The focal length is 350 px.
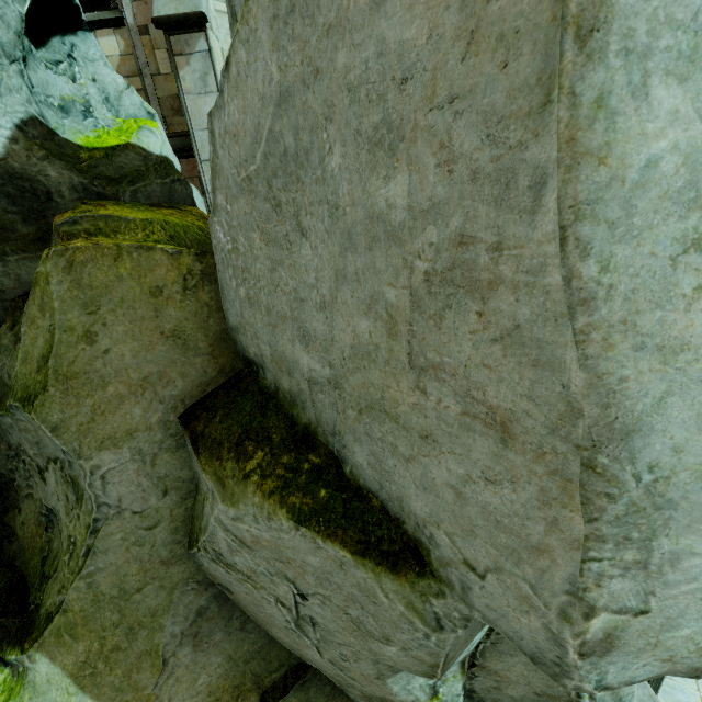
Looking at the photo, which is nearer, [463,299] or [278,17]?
[463,299]

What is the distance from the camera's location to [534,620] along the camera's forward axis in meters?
1.42

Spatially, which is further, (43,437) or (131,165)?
(131,165)

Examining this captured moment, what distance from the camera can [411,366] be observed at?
157cm

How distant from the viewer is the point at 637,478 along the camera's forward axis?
108 centimetres

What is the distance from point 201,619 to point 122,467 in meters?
1.58

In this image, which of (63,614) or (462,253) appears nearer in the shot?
(462,253)

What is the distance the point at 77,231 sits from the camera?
3402 millimetres

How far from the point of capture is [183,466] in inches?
121

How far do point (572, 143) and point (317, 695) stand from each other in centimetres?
475

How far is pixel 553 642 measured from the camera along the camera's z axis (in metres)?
1.39

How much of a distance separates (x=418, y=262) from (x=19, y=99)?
14.9 ft

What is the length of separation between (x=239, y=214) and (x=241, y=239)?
0.17 m

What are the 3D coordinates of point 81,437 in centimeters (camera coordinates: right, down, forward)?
(-219, 70, 285)

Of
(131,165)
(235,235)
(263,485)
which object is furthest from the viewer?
(131,165)

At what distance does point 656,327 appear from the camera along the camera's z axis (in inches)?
38.6

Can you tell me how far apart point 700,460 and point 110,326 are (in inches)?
145

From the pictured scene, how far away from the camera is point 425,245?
1.30 m

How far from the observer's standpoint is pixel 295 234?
82.0 inches

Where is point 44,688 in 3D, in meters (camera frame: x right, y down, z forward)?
(-2.60, 2.86, 2.98)

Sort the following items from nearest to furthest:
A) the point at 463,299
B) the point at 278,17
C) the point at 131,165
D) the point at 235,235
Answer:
the point at 463,299, the point at 278,17, the point at 235,235, the point at 131,165

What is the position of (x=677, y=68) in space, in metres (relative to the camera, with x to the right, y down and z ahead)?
(0.77, -0.67, 0.83)

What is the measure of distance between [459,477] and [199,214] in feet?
14.5
